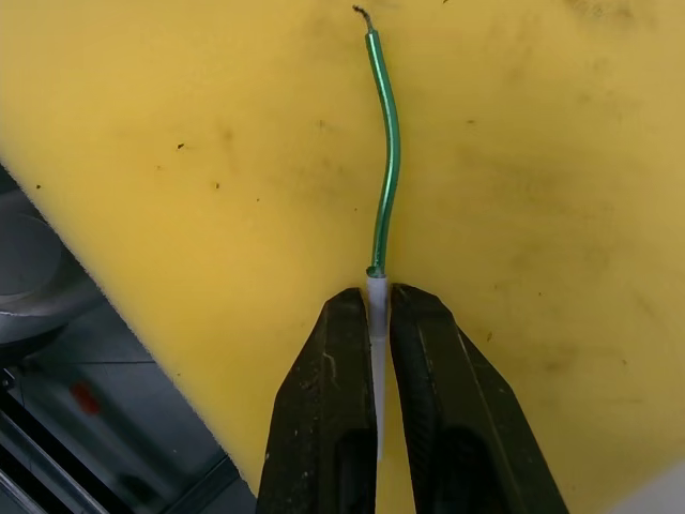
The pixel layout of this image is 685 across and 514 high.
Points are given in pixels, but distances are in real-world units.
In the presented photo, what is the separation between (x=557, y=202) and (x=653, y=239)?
2.4cm

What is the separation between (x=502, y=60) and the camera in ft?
0.302

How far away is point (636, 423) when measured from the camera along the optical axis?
9.8cm

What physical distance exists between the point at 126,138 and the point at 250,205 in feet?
0.111

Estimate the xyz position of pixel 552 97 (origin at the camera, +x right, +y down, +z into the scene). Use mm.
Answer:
(48, -36, 93)

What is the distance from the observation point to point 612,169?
9.3 cm

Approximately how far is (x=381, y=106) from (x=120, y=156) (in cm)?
6.3

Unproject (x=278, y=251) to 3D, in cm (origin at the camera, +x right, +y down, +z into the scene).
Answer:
(-1.5, -0.1, 9.9)

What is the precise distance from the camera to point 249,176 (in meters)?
0.098

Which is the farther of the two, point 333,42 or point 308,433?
point 333,42

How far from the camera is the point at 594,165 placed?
93 millimetres

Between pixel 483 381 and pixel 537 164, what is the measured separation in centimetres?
5.3

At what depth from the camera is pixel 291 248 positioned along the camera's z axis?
9.8 cm

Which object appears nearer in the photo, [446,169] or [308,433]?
[308,433]

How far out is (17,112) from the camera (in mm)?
99

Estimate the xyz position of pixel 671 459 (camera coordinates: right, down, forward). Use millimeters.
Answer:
(79, 48, 98)

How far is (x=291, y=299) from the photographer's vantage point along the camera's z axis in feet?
0.326

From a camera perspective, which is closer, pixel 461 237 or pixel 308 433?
pixel 308 433

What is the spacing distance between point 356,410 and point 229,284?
5.0 cm

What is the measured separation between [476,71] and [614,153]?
0.036 metres

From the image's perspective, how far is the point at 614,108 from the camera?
9.2 centimetres
